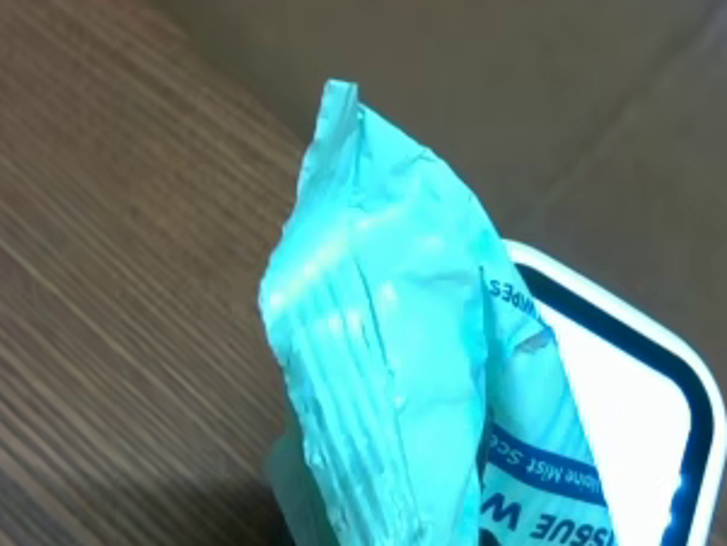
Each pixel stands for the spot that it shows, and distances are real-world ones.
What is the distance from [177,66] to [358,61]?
0.070m

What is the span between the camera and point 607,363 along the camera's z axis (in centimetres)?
18.3

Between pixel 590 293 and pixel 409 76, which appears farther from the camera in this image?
pixel 409 76

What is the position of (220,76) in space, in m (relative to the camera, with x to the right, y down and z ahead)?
(-0.055, -0.077, 0.313)

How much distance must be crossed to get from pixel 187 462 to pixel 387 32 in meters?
0.163

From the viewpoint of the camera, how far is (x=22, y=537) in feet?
0.619

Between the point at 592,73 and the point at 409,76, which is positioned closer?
the point at 592,73

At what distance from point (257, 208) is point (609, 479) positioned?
0.158 metres

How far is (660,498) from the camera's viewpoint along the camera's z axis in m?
0.174

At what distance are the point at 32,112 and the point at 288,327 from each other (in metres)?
0.223

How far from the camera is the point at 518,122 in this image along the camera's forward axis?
0.266 metres

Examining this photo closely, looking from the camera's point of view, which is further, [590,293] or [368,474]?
[590,293]

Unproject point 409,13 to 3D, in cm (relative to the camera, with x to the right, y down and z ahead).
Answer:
(1.7, -9.0, 27.3)

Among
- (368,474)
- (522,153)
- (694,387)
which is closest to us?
(368,474)

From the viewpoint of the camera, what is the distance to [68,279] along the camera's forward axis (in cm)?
23.4

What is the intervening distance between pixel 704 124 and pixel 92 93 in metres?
0.204

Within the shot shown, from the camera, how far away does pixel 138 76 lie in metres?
0.295

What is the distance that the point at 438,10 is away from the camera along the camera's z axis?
10.45 inches

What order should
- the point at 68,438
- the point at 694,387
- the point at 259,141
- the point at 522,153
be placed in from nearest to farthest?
the point at 694,387
the point at 68,438
the point at 522,153
the point at 259,141

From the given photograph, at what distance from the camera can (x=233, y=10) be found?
1.045 feet

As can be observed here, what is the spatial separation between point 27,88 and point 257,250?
0.306 ft

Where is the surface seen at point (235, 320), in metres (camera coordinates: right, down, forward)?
(-0.039, 0.015, 0.248)

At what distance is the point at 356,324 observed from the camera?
0.249ft
